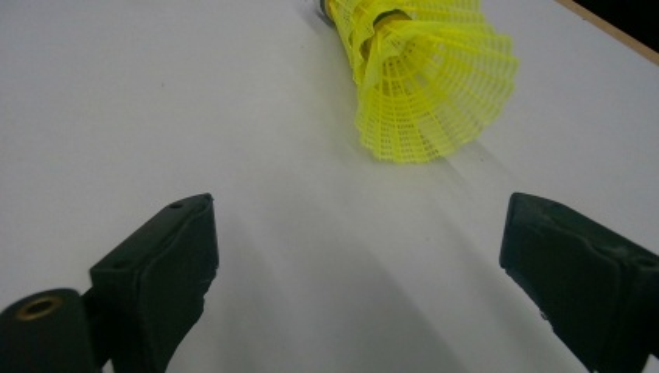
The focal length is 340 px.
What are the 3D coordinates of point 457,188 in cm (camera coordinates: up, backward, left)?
(-0.1, -15.5, -5.9)

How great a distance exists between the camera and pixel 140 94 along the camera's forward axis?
0.498 feet

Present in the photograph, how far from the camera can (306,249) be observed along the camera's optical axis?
4.89 inches

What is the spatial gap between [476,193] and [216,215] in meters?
0.11

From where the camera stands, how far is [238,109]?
15.8cm

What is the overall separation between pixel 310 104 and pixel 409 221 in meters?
0.07

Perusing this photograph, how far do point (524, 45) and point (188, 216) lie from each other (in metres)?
0.27

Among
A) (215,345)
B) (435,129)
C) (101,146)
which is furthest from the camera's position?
(435,129)

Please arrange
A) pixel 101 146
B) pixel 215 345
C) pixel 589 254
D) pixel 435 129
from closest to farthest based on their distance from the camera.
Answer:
1. pixel 589 254
2. pixel 215 345
3. pixel 101 146
4. pixel 435 129

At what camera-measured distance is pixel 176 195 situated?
0.13 metres

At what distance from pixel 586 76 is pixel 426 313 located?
0.23 metres

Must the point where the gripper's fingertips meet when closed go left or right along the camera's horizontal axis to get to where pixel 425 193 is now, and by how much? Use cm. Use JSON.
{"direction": "right", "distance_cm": 3.4}

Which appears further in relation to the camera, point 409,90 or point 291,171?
point 409,90

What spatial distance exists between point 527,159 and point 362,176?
0.09 meters

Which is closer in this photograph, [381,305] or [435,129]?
[381,305]

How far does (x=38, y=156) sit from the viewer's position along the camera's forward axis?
0.411 ft

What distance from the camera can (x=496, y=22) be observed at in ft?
0.85

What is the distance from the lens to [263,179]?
5.44 inches

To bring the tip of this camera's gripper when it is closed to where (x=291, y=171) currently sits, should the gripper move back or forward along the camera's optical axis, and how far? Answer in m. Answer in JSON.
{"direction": "forward", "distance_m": 0.031}

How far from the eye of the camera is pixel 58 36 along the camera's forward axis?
0.16m

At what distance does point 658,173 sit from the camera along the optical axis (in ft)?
0.63

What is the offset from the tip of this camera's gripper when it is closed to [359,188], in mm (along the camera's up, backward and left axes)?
(6, -32, -4)

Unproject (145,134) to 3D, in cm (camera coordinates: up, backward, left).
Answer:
(2.2, -14.0, 7.6)

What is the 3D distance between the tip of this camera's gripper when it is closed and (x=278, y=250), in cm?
3.3

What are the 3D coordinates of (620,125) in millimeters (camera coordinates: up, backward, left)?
(39, -212, -185)

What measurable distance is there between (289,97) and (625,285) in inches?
5.71

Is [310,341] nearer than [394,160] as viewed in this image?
Yes
